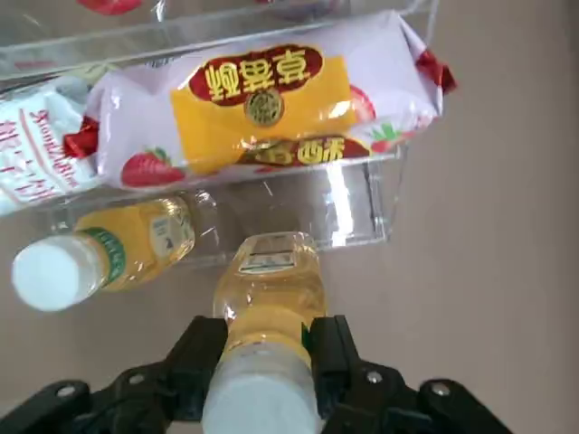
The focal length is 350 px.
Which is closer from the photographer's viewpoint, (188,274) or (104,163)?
(104,163)

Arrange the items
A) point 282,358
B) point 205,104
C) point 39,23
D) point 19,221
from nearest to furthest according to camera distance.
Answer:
point 282,358 < point 205,104 < point 39,23 < point 19,221

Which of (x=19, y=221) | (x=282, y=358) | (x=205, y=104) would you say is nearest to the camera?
(x=282, y=358)

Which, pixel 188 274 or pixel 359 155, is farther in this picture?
pixel 188 274

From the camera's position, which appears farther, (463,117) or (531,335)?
(531,335)

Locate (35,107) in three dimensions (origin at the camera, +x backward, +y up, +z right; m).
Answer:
(-0.167, 0.055, -0.123)

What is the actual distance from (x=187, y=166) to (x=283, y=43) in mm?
73

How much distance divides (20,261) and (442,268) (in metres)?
0.339

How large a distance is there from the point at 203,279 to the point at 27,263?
180 mm

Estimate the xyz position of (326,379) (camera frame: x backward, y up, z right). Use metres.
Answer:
(-0.104, -0.047, 0.010)

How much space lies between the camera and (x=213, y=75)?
16.1cm

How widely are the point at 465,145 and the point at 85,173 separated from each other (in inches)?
12.38

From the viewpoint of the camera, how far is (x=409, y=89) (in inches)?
6.24

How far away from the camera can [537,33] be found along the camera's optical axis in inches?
12.42

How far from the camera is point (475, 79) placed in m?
0.322

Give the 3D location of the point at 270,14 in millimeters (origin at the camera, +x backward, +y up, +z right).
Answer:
(-168, 100, -10)

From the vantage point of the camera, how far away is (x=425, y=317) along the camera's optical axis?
1.168 feet

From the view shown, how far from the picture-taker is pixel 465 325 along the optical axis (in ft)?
1.169

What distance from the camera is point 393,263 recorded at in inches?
13.72

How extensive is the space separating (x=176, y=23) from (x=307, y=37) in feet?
0.211

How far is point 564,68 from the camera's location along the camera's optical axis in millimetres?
319

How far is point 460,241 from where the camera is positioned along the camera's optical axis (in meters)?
0.344

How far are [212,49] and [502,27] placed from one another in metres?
0.289
